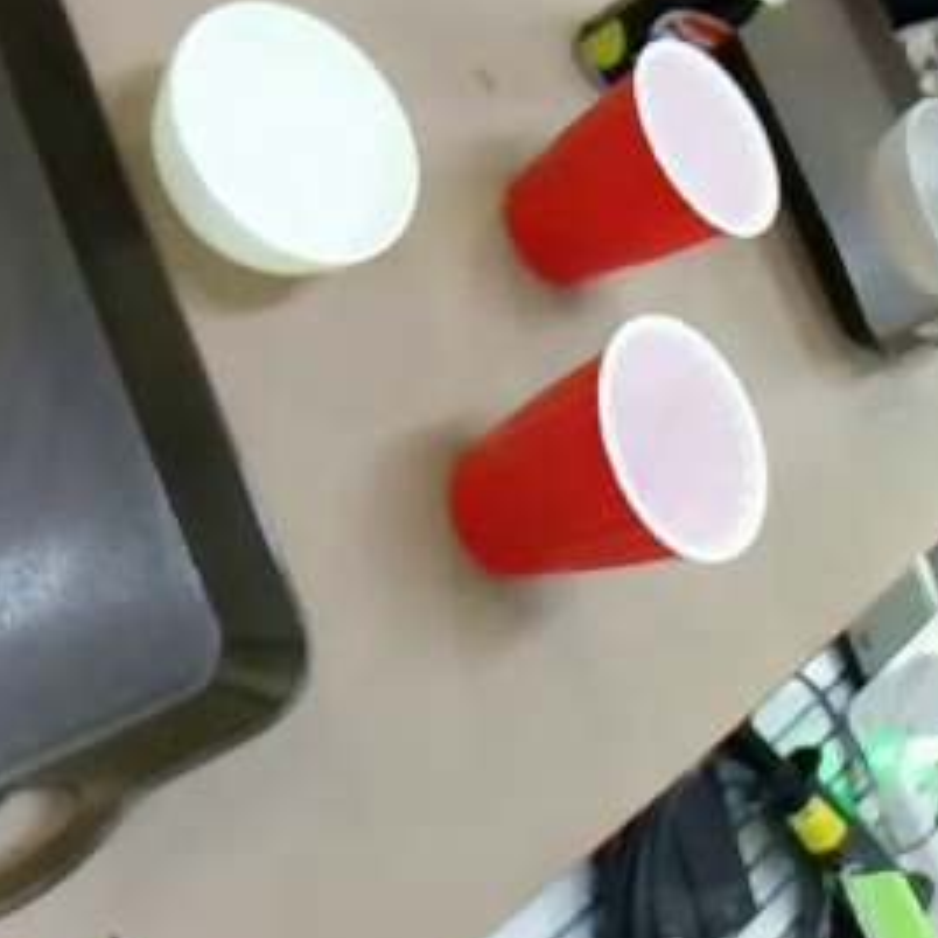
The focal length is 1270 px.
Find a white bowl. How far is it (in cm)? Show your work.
Pixel: (278, 134)
Opposite edges: (178, 42), (383, 247)
Apparent size = sqrt((383 - 178)**2 + (247 - 42)**2) = 290 px
Real size ~ 11.8 cm
Depth = focal length * real size / apparent size = 1270 * 11.8 / 290 = 51.7 cm
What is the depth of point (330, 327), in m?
0.579
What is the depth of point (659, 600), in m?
0.695
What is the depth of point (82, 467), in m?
0.462
